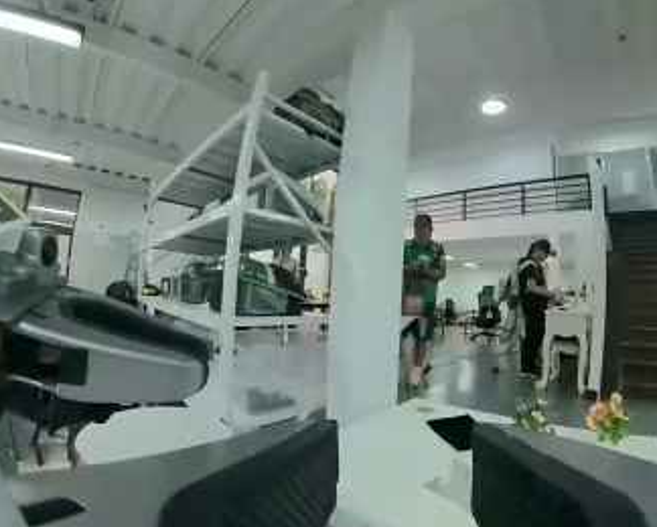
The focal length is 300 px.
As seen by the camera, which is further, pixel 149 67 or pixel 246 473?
pixel 149 67

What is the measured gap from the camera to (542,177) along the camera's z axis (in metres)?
5.19

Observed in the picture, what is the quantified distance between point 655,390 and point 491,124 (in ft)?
19.06

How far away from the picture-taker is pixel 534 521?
0.176 feet

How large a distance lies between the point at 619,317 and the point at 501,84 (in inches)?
181.01

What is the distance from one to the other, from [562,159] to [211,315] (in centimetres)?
671.2

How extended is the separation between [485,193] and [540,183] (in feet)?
4.12

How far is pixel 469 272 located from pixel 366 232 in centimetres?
579.5

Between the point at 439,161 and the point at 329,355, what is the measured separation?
7077 millimetres

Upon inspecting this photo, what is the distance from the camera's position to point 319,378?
4.759ft

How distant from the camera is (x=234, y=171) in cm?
187.5

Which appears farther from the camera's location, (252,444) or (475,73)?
(475,73)

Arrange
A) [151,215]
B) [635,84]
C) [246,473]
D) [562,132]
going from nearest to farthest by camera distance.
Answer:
[246,473] → [151,215] → [635,84] → [562,132]

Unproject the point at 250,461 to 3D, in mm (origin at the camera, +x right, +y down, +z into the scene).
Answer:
(-23, 53, 77)

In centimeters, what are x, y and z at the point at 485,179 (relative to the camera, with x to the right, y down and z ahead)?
(346.0, -195.8, 618.0)

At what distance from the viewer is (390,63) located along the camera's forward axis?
1381 millimetres

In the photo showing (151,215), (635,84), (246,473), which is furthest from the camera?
(635,84)

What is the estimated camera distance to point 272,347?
4.413 ft

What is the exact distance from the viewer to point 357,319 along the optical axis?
1.23 meters

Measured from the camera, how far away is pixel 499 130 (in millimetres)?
5633

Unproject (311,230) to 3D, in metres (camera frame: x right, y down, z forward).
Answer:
(-0.078, -0.147, 1.374)

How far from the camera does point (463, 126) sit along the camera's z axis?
582.8cm

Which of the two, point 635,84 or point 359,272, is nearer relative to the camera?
point 359,272
